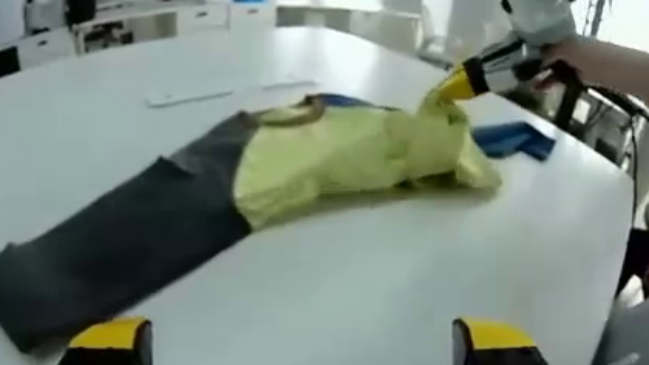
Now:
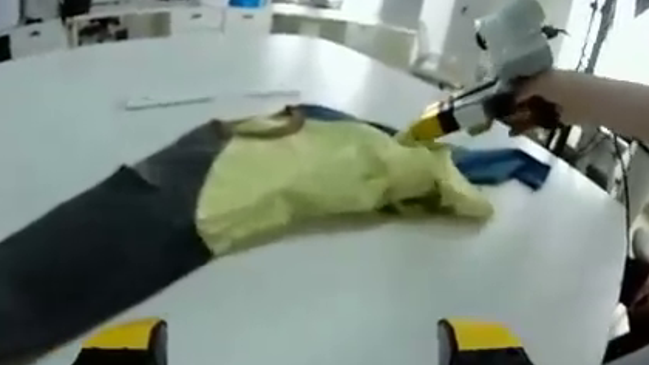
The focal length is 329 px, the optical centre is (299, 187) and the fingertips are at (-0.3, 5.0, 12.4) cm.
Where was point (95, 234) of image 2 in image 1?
[140, 218]
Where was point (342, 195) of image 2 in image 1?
[365, 174]
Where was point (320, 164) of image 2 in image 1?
[344, 147]
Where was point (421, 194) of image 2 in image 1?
[437, 171]
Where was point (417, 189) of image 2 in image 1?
[434, 167]
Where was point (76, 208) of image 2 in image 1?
[118, 197]
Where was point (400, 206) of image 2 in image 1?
[418, 183]
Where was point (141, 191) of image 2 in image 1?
[179, 178]
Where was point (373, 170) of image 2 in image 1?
[393, 150]
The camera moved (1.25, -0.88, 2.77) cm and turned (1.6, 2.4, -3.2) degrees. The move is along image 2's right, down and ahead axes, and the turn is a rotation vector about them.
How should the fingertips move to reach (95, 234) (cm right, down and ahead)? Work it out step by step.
Same point in image 1: (140, 218)
Lens distortion: too large to triangulate
Depth ≈ 21.5 cm
Right of the camera ≈ -15.6 cm
Down from the camera ≈ 3.6 cm
From the fingertips = (right, down, depth) - fingertips = (-15.6, 3.6, 21.5) - (-0.3, 5.0, 12.4) = (-15.3, -1.4, 9.1) cm
Between the fingers? no
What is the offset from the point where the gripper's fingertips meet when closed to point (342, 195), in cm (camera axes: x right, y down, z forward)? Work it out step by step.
Same point in image 1: (365, 174)
Lens distortion: small
Without the rotation = (365, 174) rotated by (-1.6, -2.4, 3.2) degrees = (351, 187)
Shift in x = 351 - 342 = 9 px, too small to triangulate
Depth ≈ 27.3 cm
Right of the camera = (x - centre x) · depth / focal length = (342 - 299) · 27.3 / 329 = 3.6 cm
Down from the camera = (y - centre y) · depth / focal length = (195 - 187) · 27.3 / 329 = 0.7 cm
From the fingertips = (right, down, depth) - fingertips = (3.6, 0.7, 27.3) - (-0.3, 5.0, 12.4) = (3.9, -4.3, 14.9) cm
Between the fingers? no
